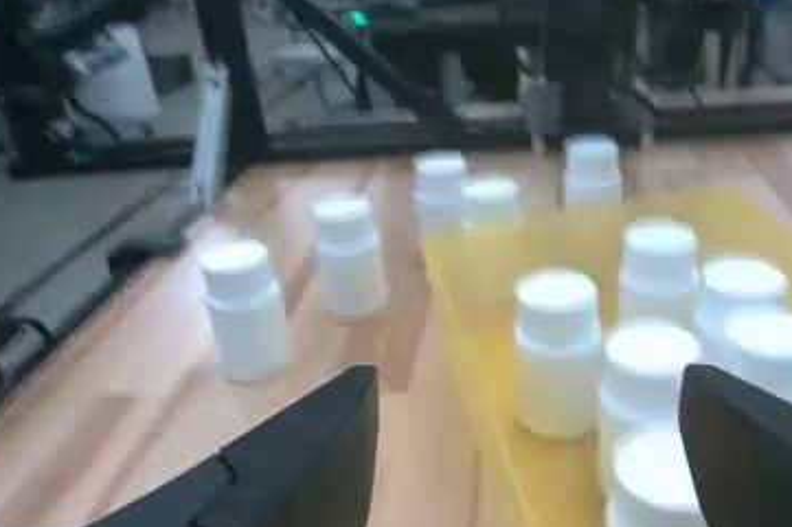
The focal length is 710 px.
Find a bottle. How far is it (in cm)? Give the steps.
Position in the image: (556, 321)
Edge pixels: (557, 271), (557, 440)
Size in the image = 440 - 271 = 169 px
Real size ≈ 7.9 cm
Distance = focal length · real size / size in the image = 710 · 7.9 / 169 = 33.2 cm
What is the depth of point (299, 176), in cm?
72.7
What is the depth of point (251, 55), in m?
0.736
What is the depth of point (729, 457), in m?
0.089
